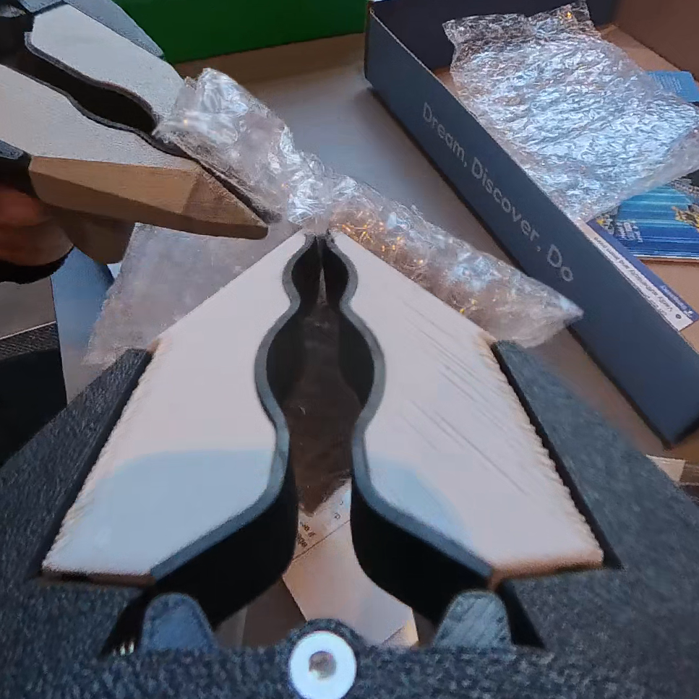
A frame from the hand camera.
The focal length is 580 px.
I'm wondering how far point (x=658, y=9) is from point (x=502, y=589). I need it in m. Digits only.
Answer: 0.512
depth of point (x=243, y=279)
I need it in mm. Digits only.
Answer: 112
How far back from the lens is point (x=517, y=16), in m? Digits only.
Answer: 0.401
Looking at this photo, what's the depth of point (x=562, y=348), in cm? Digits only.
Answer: 30.6
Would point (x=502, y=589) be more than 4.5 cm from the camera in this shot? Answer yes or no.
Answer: yes
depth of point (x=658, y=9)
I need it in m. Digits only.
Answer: 0.429
